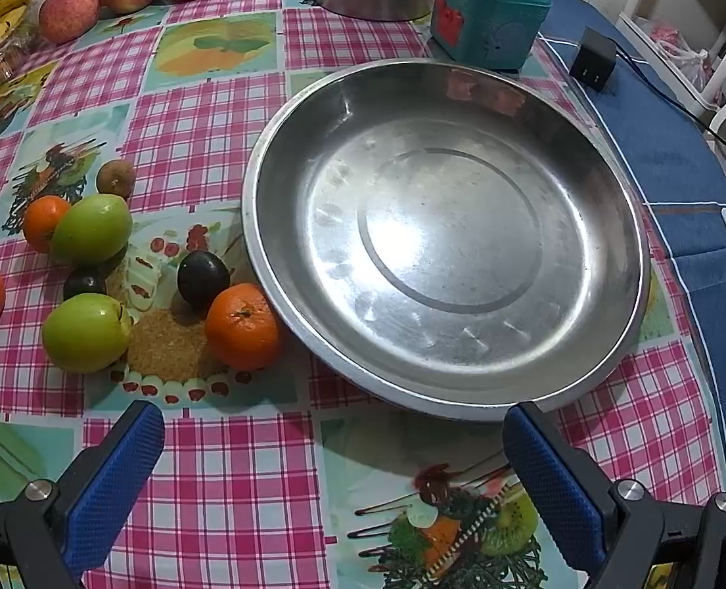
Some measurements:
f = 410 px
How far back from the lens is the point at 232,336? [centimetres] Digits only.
16.4

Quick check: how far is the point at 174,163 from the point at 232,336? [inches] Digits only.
5.7

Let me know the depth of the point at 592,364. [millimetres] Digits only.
170

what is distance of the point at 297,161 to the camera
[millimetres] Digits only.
224

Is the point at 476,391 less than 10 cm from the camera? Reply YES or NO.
NO.

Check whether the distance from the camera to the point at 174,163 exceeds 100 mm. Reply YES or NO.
YES.

